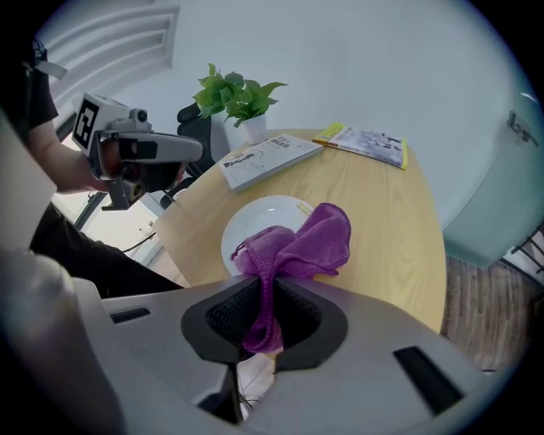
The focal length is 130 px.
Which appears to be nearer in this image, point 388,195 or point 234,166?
point 388,195

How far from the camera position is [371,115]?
48.0 centimetres

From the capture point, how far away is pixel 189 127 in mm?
1039

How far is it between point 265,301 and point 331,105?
2.934 feet

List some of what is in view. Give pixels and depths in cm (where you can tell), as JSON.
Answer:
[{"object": "cloth", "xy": [308, 241]}, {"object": "plate", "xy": [255, 220], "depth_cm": 21.7}]

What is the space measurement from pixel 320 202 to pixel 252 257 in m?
0.15

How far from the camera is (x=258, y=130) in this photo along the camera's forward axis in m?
0.41

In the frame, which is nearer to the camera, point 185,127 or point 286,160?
point 286,160

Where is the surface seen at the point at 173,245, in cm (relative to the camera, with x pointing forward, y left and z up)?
(23.3, 20.7, -6.8)

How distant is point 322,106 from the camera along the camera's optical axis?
1.897 feet

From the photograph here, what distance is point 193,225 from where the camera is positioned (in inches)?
10.03

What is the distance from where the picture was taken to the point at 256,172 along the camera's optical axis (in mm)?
293

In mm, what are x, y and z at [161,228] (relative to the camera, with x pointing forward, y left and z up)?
(284, 296, -38)

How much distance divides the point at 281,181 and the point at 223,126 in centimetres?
136.1

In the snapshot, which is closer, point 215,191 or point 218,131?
point 215,191

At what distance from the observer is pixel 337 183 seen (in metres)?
0.23

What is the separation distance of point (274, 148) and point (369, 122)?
24.80 inches

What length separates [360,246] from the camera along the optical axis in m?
0.15
